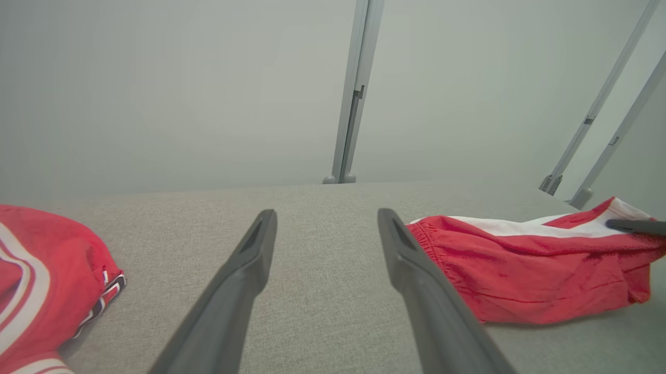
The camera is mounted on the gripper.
Operator: How far does the point at 209,42 lie from the point of view of this shot, in m? A rough figure will do. Tell me briefly.
Robot: That's 0.52 m.
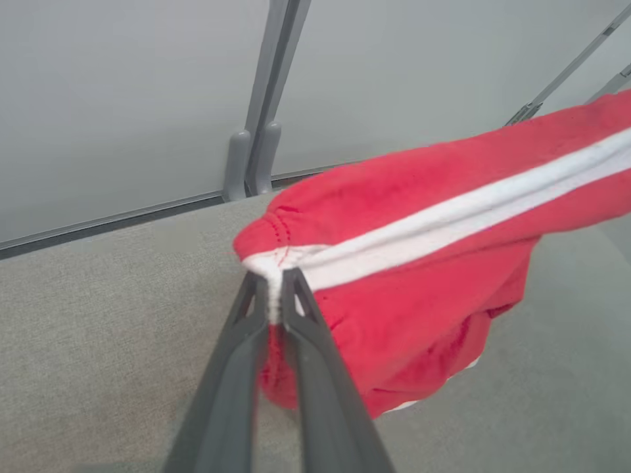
Operator: How far does the point at 530,343 lie from the point of view of this shot, in m? A rough figure will do. Tell me briefly.
Robot: That's 0.39 m.
